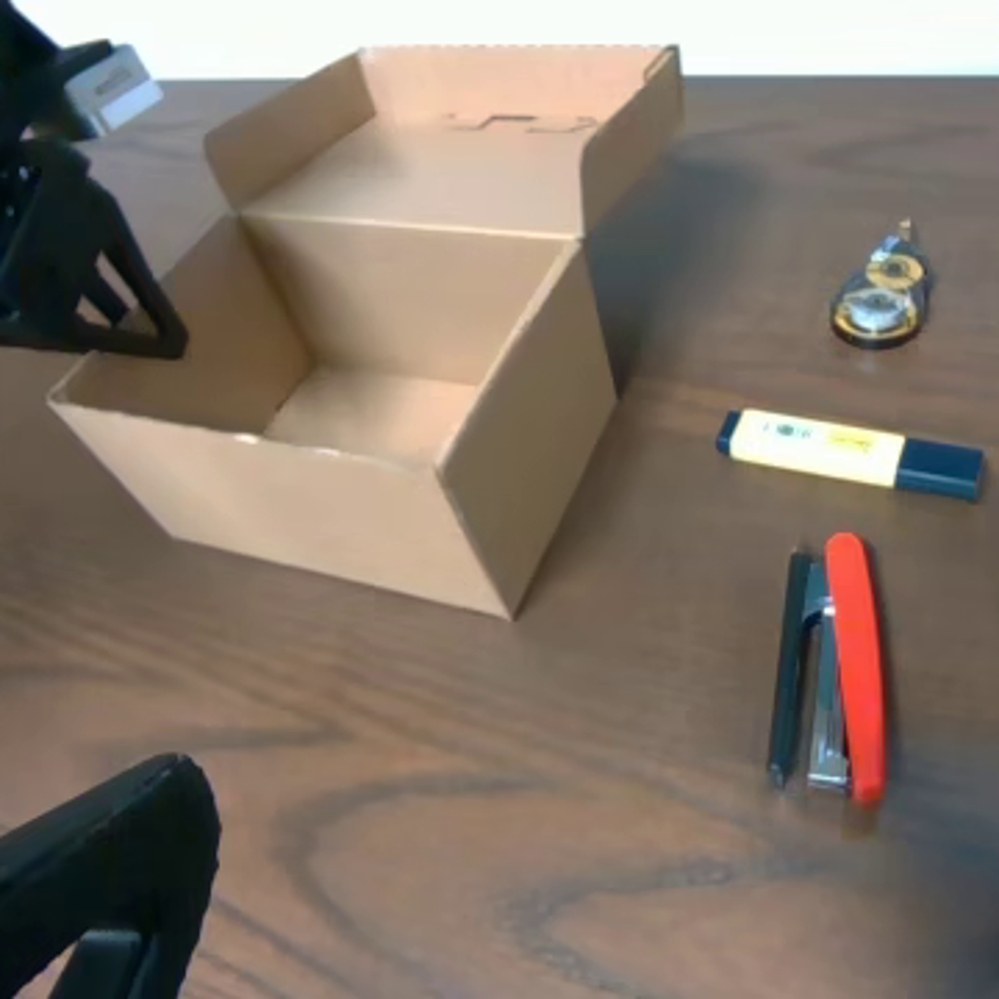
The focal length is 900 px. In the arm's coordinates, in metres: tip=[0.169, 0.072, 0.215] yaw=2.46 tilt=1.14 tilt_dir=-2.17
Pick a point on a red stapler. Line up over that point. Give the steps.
Red stapler: pixel (828, 598)
Spot straight below the gripper: below the image
Error right in the image ≈ 0.039 m
Error up in the image ≈ 0.162 m
Image right, in the arm's axes = (cos(yaw), sin(yaw)) = (cos(2.46), sin(2.46)) = (-0.777, 0.630)
Image up, in the arm's axes = (-sin(yaw), cos(yaw)) = (-0.630, -0.777)
Move = error right × image right + error up × image up = 0.039 × (-0.777, 0.630) + 0.162 × (-0.630, -0.777) = (-0.132, -0.101) m
Goal = tip + move = (0.169, 0.072) + (-0.132, -0.101) = (0.037, -0.029) m
Distance to move = √((-0.132)² + (-0.101)²) = 0.166 m
Already lined up (within 0.02 m)? 0.166 ≥ 0.02, so no
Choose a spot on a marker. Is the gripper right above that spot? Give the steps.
Marker: pixel (883, 459)
Spot straight below the gripper: below the image
Error right in the image ≈ 0.072 m
Error up in the image ≈ 0.231 m
Image right, in the arm's axes = (cos(yaw), sin(yaw)) = (cos(2.46), sin(2.46)) = (-0.777, 0.630)
Image up, in the arm's axes = (-sin(yaw), cos(yaw)) = (-0.630, -0.777)
Move = error right × image right + error up × image up = 0.072 × (-0.777, 0.630) + 0.231 × (-0.630, -0.777) = (-0.201, -0.134) m
Goal = tip + move = (0.169, 0.072) + (-0.201, -0.134) = (-0.032, -0.062) m
Distance to move = √((-0.201)² + (-0.134)²) = 0.242 m
Lined up (within 0.02 m)? 0.242 ≥ 0.02, so no
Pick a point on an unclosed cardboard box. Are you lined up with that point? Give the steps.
Unclosed cardboard box: pixel (453, 198)
Spot straight below the gripper: below the image
Error right in the image ≈ -0.111 m
Error up in the image ≈ 0.350 m
Image right, in the arm's axes = (cos(yaw), sin(yaw)) = (cos(2.46), sin(2.46)) = (-0.777, 0.630)
Image up, in the arm's axes = (-sin(yaw), cos(yaw)) = (-0.630, -0.777)
Move = error right × image right + error up × image up = -0.111 × (-0.777, 0.630) + 0.350 × (-0.630, -0.777) = (-0.134, -0.342) m
Goal = tip + move = (0.169, 0.072) + (-0.134, -0.342) = (0.035, -0.270) m
Distance to move = √((-0.134)² + (-0.342)²) = 0.367 m
Lined up (within 0.02 m)? 0.367 ≥ 0.02, so no
